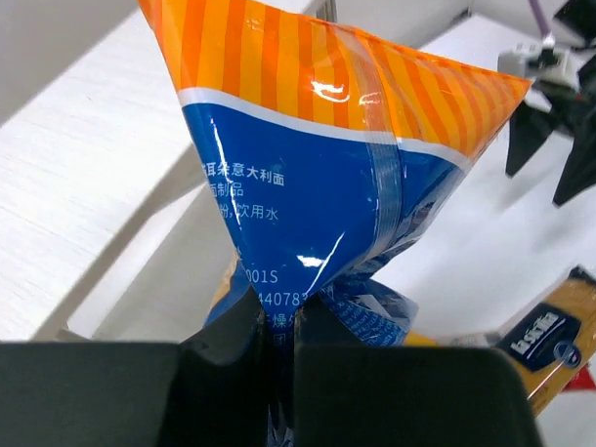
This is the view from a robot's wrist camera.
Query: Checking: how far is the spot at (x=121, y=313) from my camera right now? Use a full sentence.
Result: Looking through the camera, the spot at (x=121, y=313) is about 549 mm away.
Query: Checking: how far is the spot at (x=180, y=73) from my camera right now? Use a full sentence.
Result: Looking through the camera, the spot at (x=180, y=73) is about 111 mm away.
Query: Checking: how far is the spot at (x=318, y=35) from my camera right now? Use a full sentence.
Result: Looking through the camera, the spot at (x=318, y=35) is about 129 mm away.
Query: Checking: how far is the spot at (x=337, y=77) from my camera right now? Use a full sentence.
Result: Looking through the camera, the spot at (x=337, y=77) is about 125 mm away.
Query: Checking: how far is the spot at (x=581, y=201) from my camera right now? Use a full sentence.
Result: Looking through the camera, the spot at (x=581, y=201) is about 606 mm away.
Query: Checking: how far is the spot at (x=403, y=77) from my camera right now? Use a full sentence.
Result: Looking through the camera, the spot at (x=403, y=77) is about 136 mm away.
